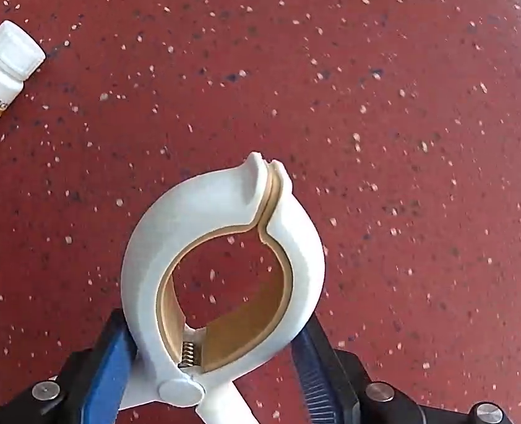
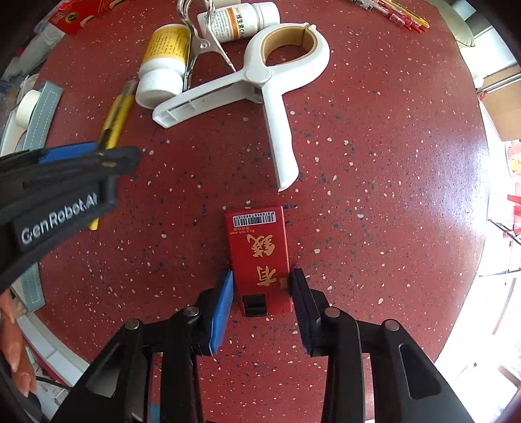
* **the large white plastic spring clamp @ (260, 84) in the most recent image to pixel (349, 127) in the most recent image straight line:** 78 mm
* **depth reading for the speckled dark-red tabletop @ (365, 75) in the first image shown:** 189 mm
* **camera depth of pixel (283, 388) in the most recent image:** 160 mm
